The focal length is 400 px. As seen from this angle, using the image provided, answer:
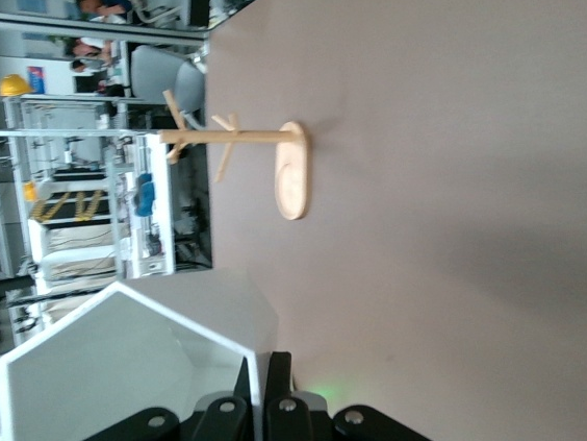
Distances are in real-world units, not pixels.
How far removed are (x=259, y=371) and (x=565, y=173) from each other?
1.289ft

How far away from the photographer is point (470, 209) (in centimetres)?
49.6

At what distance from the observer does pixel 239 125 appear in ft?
3.94

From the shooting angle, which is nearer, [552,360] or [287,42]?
[552,360]

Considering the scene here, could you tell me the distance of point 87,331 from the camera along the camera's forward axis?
0.501 ft

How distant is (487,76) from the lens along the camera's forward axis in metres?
0.45

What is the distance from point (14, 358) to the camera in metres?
0.14

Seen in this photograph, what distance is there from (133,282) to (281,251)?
0.88 m

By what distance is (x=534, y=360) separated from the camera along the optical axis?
0.44 meters

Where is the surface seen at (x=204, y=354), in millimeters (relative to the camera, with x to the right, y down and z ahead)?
(-43, 65, 192)

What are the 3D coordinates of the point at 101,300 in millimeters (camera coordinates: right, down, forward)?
(-71, 30, 148)

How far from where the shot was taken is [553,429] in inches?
16.85

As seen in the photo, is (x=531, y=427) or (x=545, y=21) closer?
(x=545, y=21)

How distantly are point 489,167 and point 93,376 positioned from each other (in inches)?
17.79

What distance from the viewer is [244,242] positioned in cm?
129.1

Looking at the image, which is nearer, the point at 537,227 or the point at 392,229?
the point at 537,227

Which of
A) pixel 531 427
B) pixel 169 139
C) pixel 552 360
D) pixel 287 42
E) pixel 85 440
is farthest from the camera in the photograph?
pixel 287 42

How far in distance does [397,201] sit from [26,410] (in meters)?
0.55

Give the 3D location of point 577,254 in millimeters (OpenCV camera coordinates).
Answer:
(276, 34, 388)

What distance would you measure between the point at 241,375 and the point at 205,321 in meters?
0.02

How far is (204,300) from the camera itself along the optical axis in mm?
155

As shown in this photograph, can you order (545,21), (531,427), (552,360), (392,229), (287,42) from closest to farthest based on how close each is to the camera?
(545,21) → (552,360) → (531,427) → (392,229) → (287,42)

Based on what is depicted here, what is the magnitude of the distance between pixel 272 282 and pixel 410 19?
2.475 feet
